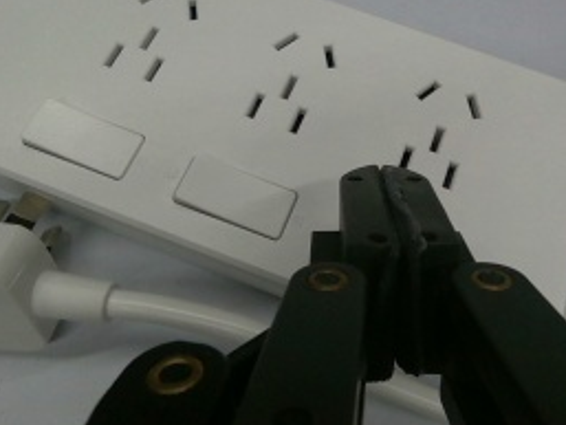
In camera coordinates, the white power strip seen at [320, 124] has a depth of 13.3 cm.
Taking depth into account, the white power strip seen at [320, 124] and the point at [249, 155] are 2.1 cm apart.
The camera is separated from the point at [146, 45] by 14.6 cm.
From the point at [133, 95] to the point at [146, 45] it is 1.8 cm.
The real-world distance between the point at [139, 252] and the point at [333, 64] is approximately 8.1 cm.
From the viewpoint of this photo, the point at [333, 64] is 14.1 cm away.
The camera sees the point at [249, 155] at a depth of 13.2 cm.
